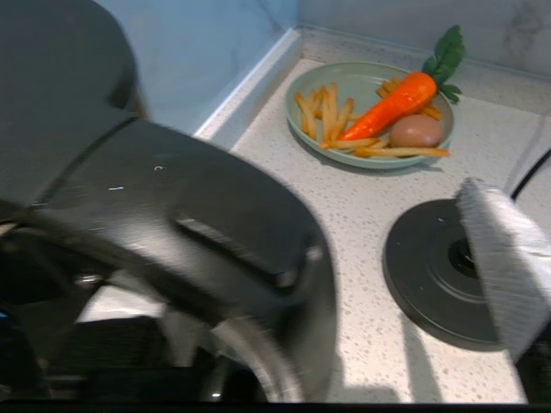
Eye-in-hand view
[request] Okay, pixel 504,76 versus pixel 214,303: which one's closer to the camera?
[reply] Going with pixel 214,303.
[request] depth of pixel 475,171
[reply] Around 0.390 metres.
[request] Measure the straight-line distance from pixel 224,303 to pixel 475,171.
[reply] About 0.396 metres, straight-line.
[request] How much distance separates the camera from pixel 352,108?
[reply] That's 0.447 metres.
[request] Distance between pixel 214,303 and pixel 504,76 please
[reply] They're about 0.521 metres apart.
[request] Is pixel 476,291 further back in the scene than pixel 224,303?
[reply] Yes
